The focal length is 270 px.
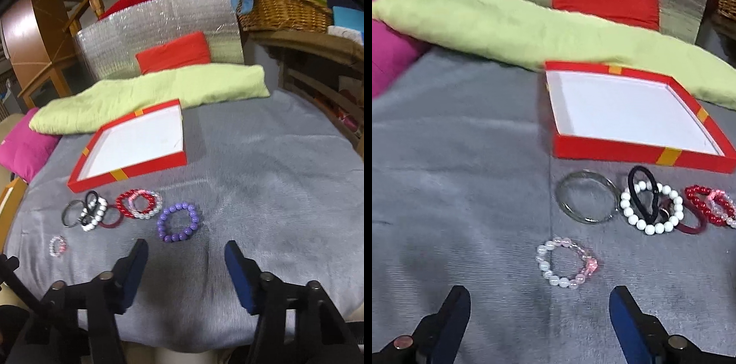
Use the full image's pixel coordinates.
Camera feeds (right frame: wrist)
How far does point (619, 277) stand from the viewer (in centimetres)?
20.0

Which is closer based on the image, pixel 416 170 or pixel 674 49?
pixel 416 170

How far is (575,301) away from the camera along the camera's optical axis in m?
0.183

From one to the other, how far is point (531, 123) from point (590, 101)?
11.2 centimetres

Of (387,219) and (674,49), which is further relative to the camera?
(674,49)

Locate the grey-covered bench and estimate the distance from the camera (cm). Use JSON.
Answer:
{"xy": [417, 193], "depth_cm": 23.5}

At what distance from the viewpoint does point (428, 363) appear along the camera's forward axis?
0.184 ft

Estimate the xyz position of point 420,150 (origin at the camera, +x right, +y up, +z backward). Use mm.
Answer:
(-157, 42, -285)

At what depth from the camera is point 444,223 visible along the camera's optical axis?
0.215m

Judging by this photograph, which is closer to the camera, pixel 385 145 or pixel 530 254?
pixel 530 254

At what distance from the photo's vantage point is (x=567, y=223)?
0.232 m

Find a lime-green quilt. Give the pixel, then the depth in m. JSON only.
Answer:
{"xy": [538, 34], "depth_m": 0.463}

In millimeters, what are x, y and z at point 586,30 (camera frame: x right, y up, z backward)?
(73, 332, -505)

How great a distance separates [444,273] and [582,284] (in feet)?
0.357

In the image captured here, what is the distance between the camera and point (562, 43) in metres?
0.477

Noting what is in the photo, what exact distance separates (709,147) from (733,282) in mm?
227

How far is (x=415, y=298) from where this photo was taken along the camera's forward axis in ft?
0.552

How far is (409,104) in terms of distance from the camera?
365 mm

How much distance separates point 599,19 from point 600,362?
0.815 meters

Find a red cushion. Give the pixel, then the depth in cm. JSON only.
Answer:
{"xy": [604, 1], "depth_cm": 81.6}
